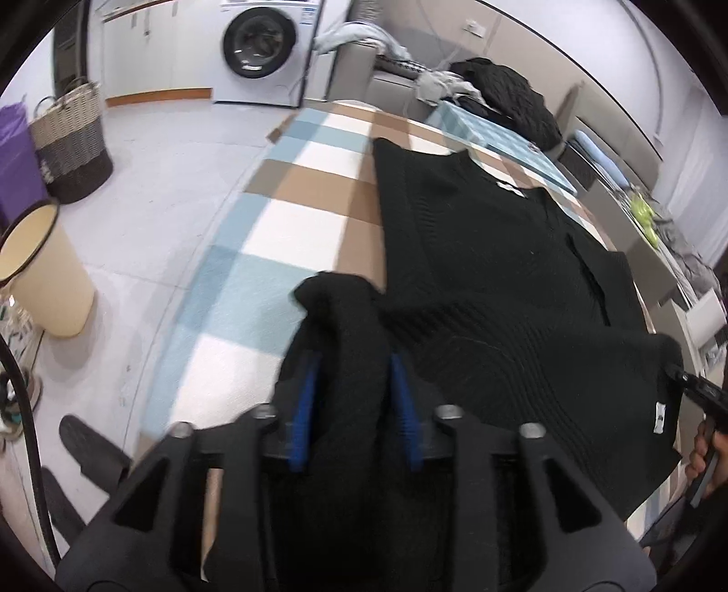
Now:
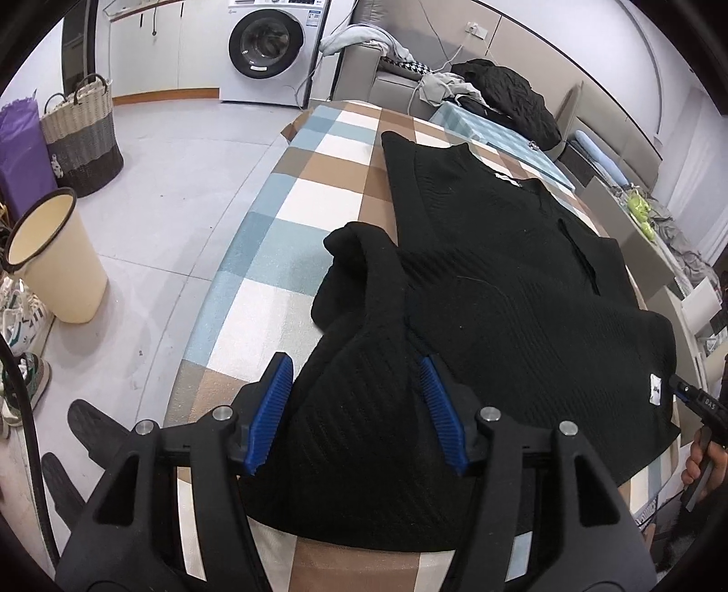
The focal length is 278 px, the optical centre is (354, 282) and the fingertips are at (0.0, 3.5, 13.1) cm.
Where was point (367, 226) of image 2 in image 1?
[341, 277]
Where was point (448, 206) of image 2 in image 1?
[444, 226]
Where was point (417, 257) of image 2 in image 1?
[405, 315]
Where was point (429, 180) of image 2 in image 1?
[423, 196]
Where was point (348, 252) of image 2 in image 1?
[318, 311]
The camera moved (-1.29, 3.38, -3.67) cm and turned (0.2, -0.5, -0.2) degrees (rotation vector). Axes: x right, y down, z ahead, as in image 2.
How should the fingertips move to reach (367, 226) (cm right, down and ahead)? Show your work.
Match in image 1: (341, 277)
Lens distortion: small
With the camera's turn undone = (341, 277) rotated by (-0.2, 0.5, 0.2) degrees = (343, 278)
Shift in y = 278 - 226 = 52 px
Pixels from centre = 278 - 282 = -4 px
Depth = (focal length · move down - pixels from centre · move ahead) / shift = (278 · 3.38 - (-4) · (-3.67)) / 52 = (939.64 - 14.68) / 52 = 924.96 / 52 = 17.8 cm
Right of the camera = (x - centre x) · depth / focal length = (367 - 354) · 17.8 / 278 = 0.8 cm
Down from the camera = (y - centre y) · depth / focal length = (226 - 282) · 17.8 / 278 = -3.6 cm
Offset = (right, down, depth) - fingertips = (0.8, -3.6, 17.8) - (0.0, 3.5, 13.1) = (0.8, -7.1, 4.7) cm
If I closed now, would that point be between the fingertips? no
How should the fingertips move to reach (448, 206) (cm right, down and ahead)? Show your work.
Match in image 1: (444, 226)
Lens distortion: too large to triangulate
Depth ≈ 27.0 cm
Right of the camera ≈ 9.7 cm
Down from the camera ≈ -8.0 cm
Offset = (right, down, depth) - fingertips = (9.7, -8.0, 27.0) - (0.0, 3.5, 13.1) = (9.7, -11.5, 13.9) cm
If I closed now, would that point be between the fingertips? no
